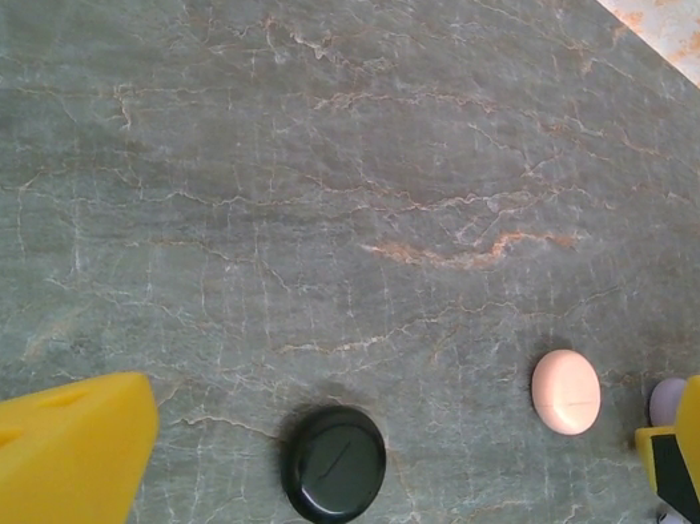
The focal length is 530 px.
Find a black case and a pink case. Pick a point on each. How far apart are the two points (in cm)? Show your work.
Black case: at (334, 462), depth ~ 22.9 cm
Pink case: at (566, 393), depth ~ 31.2 cm
Gap in the image plane ~ 12.7 cm
Depth gap = 31.2 - 22.9 = 8.3 cm
Straight-line distance = sqrt(gap in the image plane**2 + depth gap**2) = sqrt(12.7**2 + 8.3**2) = 15.2 cm
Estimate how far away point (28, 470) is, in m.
0.065
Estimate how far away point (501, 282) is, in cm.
33.2
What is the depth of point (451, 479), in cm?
27.8
